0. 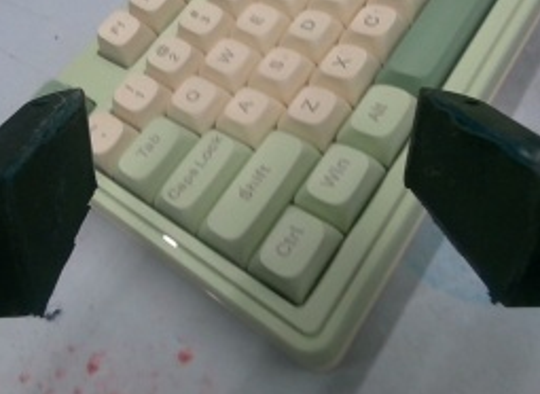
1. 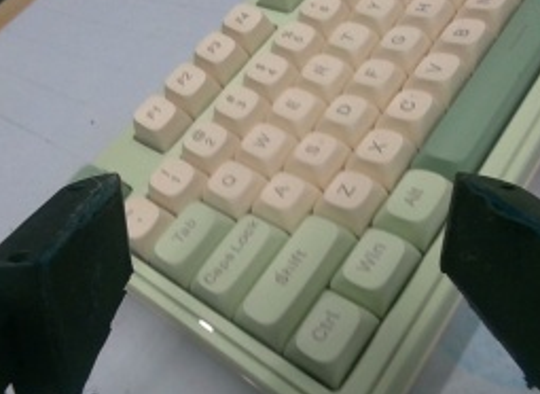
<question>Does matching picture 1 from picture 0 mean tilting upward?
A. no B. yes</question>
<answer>B.</answer>
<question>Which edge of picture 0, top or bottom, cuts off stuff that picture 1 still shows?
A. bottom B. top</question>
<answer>B.</answer>
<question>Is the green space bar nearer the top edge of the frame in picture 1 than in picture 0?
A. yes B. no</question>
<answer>B.</answer>
